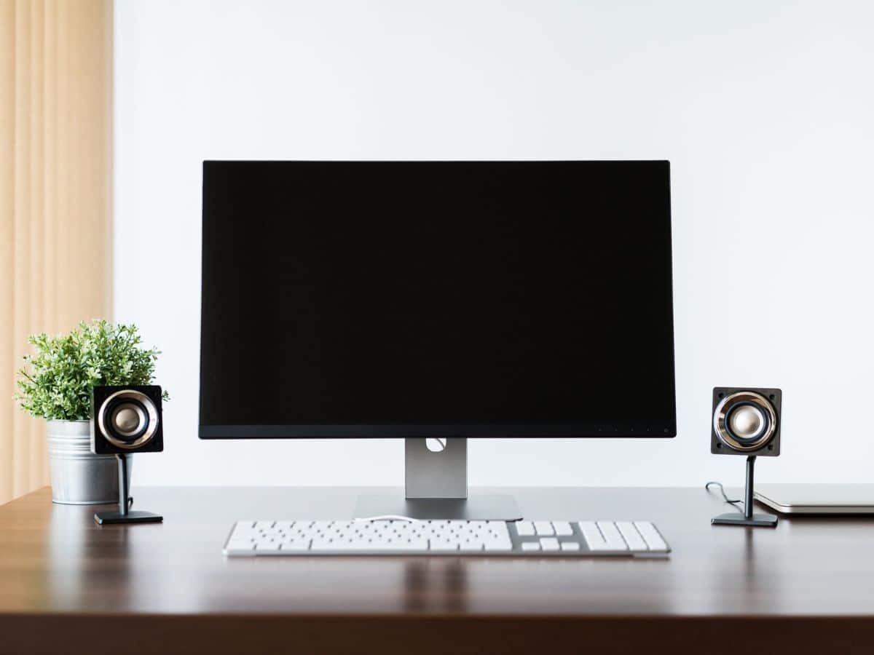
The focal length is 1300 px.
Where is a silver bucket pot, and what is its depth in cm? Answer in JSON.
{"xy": [80, 466], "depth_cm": 149.5}
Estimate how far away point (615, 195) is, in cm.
147.6
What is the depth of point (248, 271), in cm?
146.1
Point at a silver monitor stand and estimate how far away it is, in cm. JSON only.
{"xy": [438, 488], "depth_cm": 150.0}
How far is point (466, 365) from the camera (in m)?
1.458
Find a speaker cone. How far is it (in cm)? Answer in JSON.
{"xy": [127, 419], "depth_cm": 143.0}
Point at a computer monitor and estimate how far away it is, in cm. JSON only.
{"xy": [437, 304], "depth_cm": 146.7}
